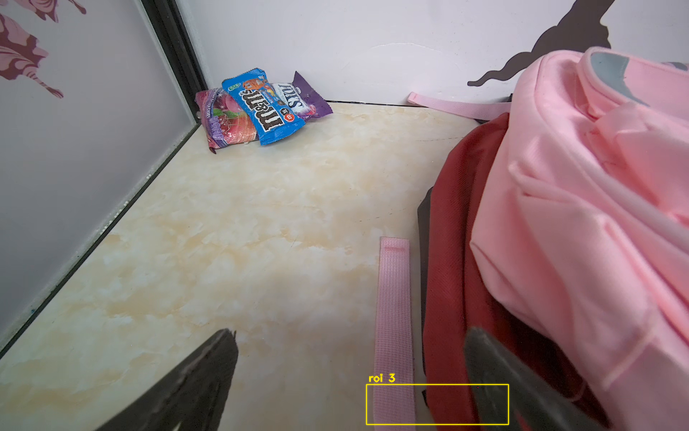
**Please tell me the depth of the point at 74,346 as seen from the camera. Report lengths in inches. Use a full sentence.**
The depth of the point at 74,346 is 6.4 inches.

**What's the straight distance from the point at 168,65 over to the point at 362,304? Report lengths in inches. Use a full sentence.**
The segment joining the point at 168,65 and the point at 362,304 has a length of 17.3 inches.

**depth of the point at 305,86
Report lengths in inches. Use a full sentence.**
From the lens, the point at 305,86 is about 15.0 inches away.

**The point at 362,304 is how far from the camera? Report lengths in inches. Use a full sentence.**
The range from the camera to the point at 362,304 is 7.2 inches.

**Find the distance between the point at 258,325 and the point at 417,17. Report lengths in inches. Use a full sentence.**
In the real scene, the point at 258,325 and the point at 417,17 are separated by 16.4 inches, point to point.

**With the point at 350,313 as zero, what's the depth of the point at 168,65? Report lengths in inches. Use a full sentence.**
How much farther the point at 168,65 is than the point at 350,313 from the camera: 7.5 inches.

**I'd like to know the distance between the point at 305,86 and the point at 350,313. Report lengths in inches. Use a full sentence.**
A string stretched from the point at 305,86 to the point at 350,313 would measure 13.0 inches.

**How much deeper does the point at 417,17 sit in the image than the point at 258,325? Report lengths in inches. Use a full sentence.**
How much farther the point at 417,17 is than the point at 258,325 from the camera: 6.9 inches.

